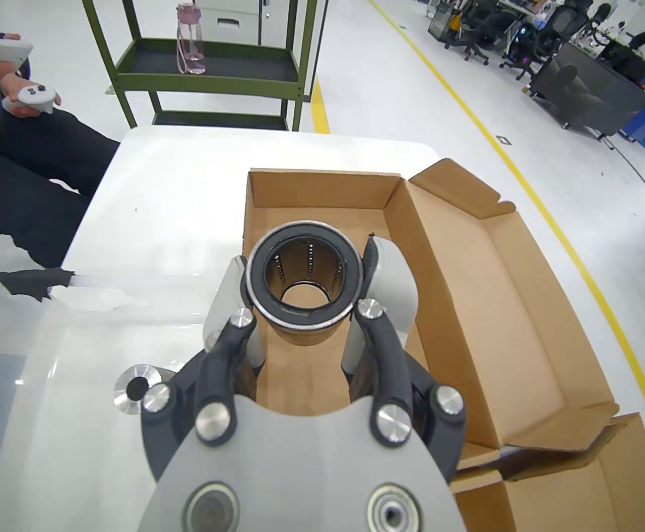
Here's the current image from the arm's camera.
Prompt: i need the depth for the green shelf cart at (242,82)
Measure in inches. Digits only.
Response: 32.3

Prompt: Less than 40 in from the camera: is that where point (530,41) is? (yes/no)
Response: no

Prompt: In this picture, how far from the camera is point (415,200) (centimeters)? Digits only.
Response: 31.3

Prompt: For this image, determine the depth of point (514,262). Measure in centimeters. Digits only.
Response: 37.1

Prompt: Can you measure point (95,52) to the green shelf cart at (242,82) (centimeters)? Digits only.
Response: 185.0

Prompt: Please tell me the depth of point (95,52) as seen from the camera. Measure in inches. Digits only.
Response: 63.7

